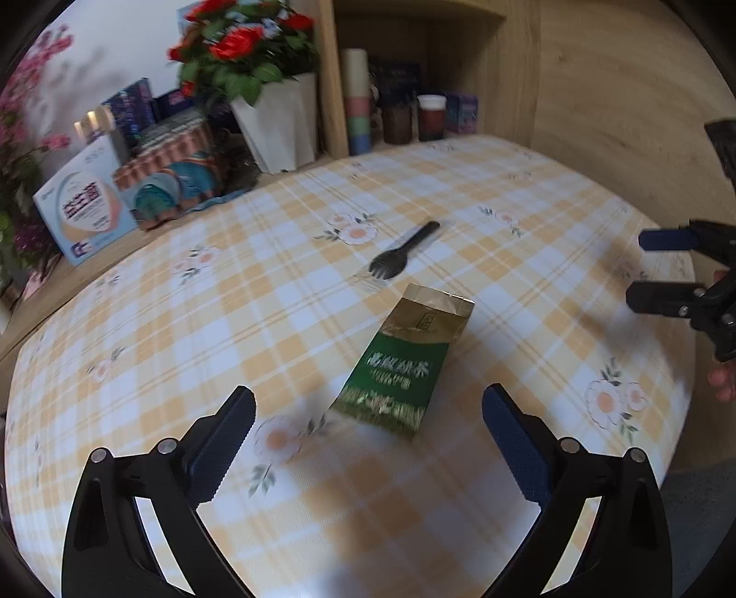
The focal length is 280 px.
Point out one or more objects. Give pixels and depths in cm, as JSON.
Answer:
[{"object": "tea packet", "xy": [405, 359], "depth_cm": 17.2}, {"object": "black spork", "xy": [405, 250], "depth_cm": 25.9}, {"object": "desk", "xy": [183, 331], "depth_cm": 21.5}]

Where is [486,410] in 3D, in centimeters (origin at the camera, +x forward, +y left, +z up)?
(10.1, -4.8, -4.2)

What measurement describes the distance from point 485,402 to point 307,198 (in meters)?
0.34

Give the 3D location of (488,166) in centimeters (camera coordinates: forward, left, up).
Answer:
(41.1, -21.0, 23.8)

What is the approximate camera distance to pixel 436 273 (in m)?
0.24

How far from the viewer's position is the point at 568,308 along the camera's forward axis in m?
0.20

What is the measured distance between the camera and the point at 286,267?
0.26m

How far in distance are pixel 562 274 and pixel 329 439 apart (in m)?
0.25

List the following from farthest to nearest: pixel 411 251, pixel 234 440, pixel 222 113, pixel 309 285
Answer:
pixel 222 113 > pixel 411 251 > pixel 309 285 > pixel 234 440

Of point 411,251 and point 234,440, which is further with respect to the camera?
point 411,251

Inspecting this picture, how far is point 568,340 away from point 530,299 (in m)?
0.05

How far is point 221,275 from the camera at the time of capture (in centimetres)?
26.1

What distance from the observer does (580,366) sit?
0.17 meters

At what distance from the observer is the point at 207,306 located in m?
0.23

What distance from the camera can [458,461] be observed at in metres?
0.14

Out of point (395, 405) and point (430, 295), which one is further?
point (430, 295)

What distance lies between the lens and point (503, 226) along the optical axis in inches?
11.26

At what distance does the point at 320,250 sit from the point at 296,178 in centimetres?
21.0
